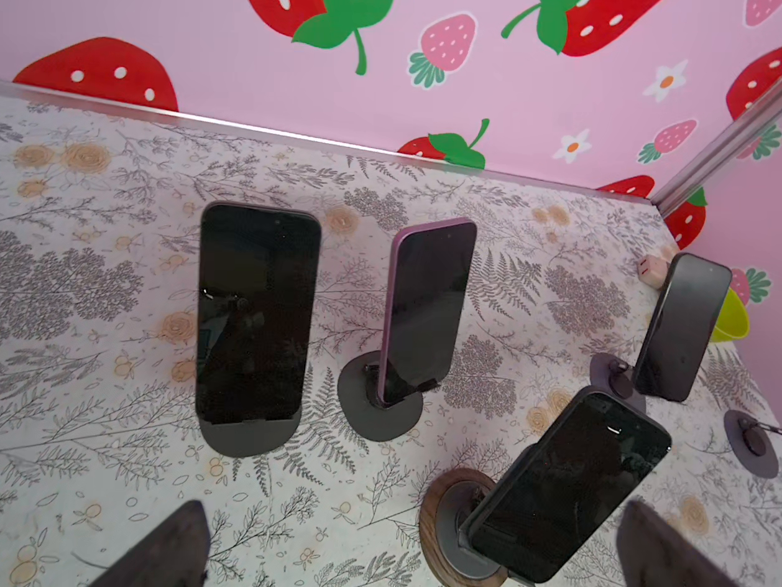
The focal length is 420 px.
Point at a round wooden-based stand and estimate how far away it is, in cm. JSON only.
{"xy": [472, 575], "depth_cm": 34.8}
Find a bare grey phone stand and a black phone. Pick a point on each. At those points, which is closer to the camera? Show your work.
Bare grey phone stand: at (377, 423), depth ≈ 39.3 cm
Black phone: at (261, 246), depth ≈ 26.2 cm
Depths: 26.2 < 39.3
Closer to the camera: black phone
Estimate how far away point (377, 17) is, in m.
0.473
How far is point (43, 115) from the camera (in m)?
0.431
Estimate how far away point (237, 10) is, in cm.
44.2
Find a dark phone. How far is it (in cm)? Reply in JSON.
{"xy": [431, 249], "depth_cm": 28.9}
